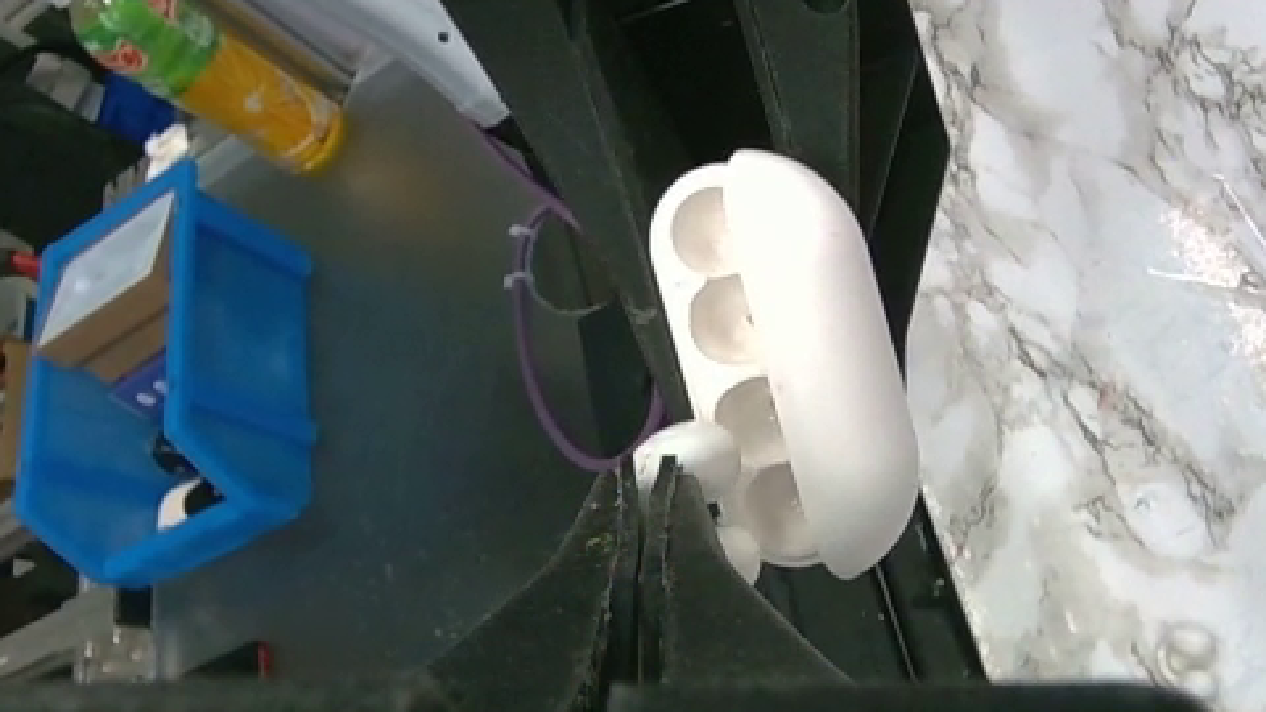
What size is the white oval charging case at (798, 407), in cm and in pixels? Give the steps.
True span ≈ 6.3 cm
Edge pixels: (735, 156), (841, 575)
Span in pixels = √((841 - 735)² + (575 - 156)²) = 432 px
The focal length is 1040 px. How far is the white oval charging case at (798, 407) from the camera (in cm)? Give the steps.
Distance = focal length × true span / span in pixels = 1040 × 6.3 / 432 = 15.2 cm
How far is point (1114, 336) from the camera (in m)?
0.463
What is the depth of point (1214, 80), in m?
0.479
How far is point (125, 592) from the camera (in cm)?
73.0
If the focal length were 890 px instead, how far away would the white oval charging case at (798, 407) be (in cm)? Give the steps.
Distance = focal length × true span / span in pixels = 890 × 6.3 / 432 = 13.0 cm
